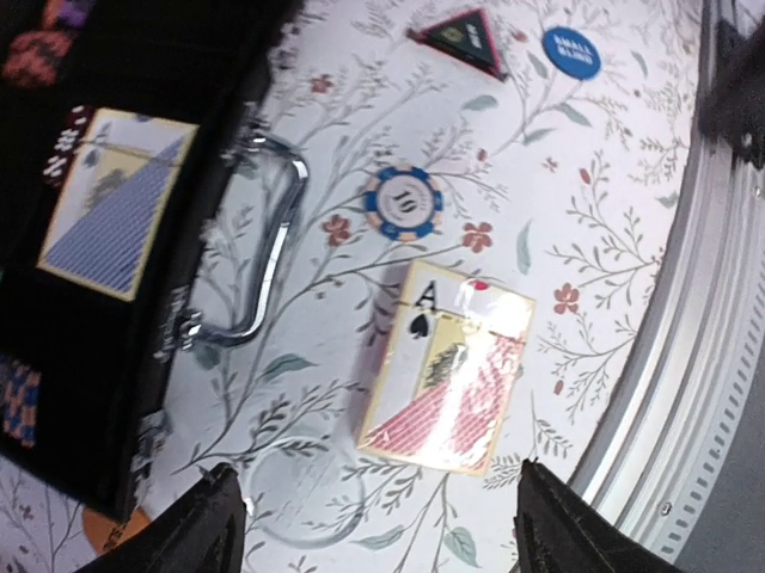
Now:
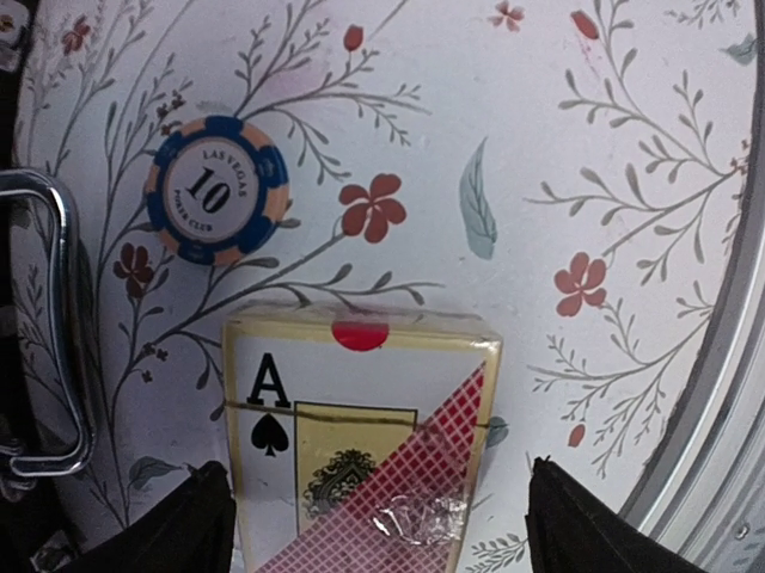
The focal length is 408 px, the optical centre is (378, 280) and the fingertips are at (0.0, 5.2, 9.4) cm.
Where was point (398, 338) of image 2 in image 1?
[494, 288]
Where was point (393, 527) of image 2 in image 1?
[469, 402]
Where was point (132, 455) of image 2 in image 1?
[276, 352]
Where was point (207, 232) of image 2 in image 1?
[399, 221]
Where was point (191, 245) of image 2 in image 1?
[388, 225]
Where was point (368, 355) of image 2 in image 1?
[482, 293]
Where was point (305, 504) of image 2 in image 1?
[425, 376]
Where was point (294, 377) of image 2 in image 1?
[443, 296]
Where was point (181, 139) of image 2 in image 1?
[395, 171]
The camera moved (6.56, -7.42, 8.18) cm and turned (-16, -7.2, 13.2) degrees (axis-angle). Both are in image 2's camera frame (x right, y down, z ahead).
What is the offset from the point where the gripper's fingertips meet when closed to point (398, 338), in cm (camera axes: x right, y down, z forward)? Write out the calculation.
Same point in image 1: (494, 288)
Lens distortion: small
Without the rotation = (494, 288) rotated by (16, 7.2, -13.2) degrees = (543, 134)
Disparity in y = 134 - 338 = -204 px
Pixels from centre = 134 - 280 = -146 px
Depth = (focal length * move down - pixels from centre * move ahead) / disparity = (408 * (-7.42) - (-146) * 8.18) / (-204) = (-3027.36 - (-1194.28)) / (-204) = -1833.08 / (-204) = 9.0 cm
Right of the camera = (x - centre x) * depth / focal length = (398 - 378) * 9.0 / 408 = 0.4 cm
Down from the camera = (y - centre y) * depth / focal length = (338 - 280) * 9.0 / 408 = 1.3 cm
Offset = (right, down, depth) - fingertips = (0.4, 1.3, 9.0) - (0.0, 5.2, 9.4) = (0.4, -3.9, -0.4) cm
Between the fingers? no
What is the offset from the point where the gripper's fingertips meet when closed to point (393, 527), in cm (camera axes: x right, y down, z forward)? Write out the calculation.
Same point in image 1: (469, 402)
Lens distortion: too large to triangulate
Estimated depth: about 9.6 cm
Right of the camera: about 0.4 cm
Down from the camera: about 6.6 cm
Offset = (right, down, depth) - fingertips = (0.4, 6.6, 9.6) - (0.0, 5.2, 9.4) = (0.4, 1.4, 0.2) cm
Between the fingers? maybe
